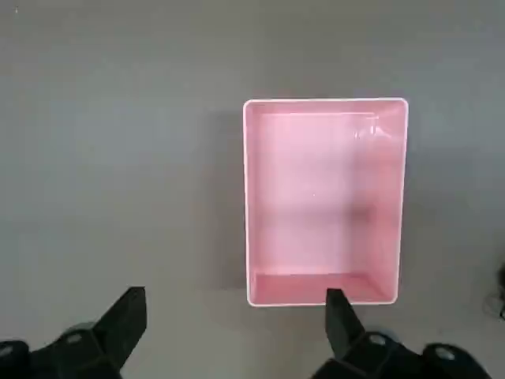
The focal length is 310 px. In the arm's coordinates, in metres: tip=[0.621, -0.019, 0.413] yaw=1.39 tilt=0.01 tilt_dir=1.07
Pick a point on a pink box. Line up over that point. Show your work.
Pink box: at (325, 158)
Going straight down, the gripper lands at: (249, 200)
Error right in the image: about 0.136 m
Error up in the image: about 0.061 m
Image right, in the arm's axes = (cos(yaw), sin(yaw)) = (cos(1.39), sin(1.39)) = (0.180, 0.984)
Image up, in the arm's axes = (-sin(yaw), cos(yaw)) = (-0.984, 0.180)
Move = error right * image right + error up * image up = 0.136 * (0.180, 0.984) + 0.061 * (-0.984, 0.180) = (-0.036, 0.145) m
Target = tip + move = (0.621, -0.019) + (-0.036, 0.145) = (0.585, 0.126) m
Distance to move = sqrt((-0.036)^2 + 0.145^2) = 0.149 m
Lined up already (within 0.02 m)? 0.149 >= 0.02, so no
